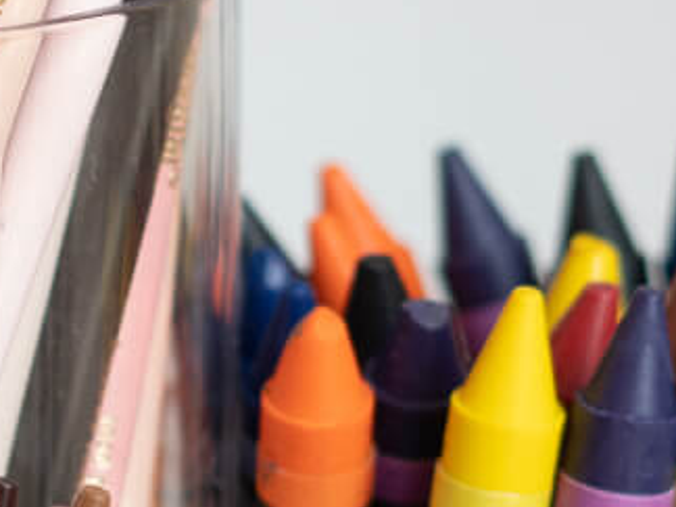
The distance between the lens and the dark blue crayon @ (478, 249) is 39 centimeters.
